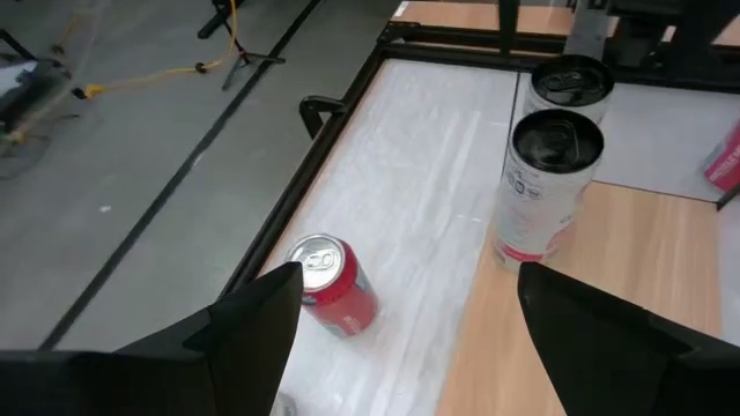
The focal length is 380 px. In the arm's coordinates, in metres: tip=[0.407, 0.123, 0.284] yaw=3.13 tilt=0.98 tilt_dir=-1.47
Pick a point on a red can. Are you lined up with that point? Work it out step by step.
Red can: at (337, 283)
Where the gripper would land if lowered straight down: (439, 415)
Error right in the picture ≈ -0.071 m
Error up in the picture ≈ 0.082 m
Picture right, in the arm's axes = (cos(yaw), sin(yaw)) = (cos(3.13), sin(3.13)) = (-1.000, 0.012)
Picture up, in the arm's axes = (-sin(yaw), cos(yaw)) = (-0.012, -1.000)
Move = error right × picture right + error up × picture up = -0.071 × (-1.000, 0.012) + 0.082 × (-0.012, -1.000) = (0.070, -0.083) m
Target = tip + move = (0.407, 0.123) + (0.070, -0.083) = (0.477, 0.040) m
Length of the move = √(0.070² + (-0.083)²) = 0.109 m
Lined up (within 0.02 m)? 0.109 ≥ 0.02, so no
